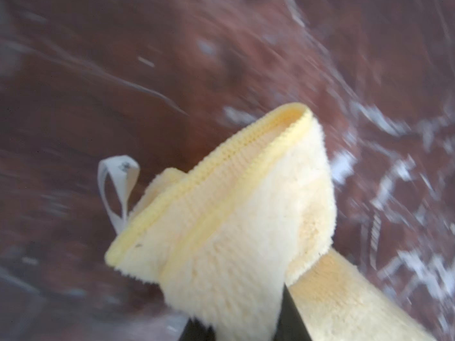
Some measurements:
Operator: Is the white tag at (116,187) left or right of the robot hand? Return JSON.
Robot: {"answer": "left"}
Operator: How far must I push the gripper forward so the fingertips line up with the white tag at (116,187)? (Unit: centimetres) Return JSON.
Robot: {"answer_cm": 1.8}
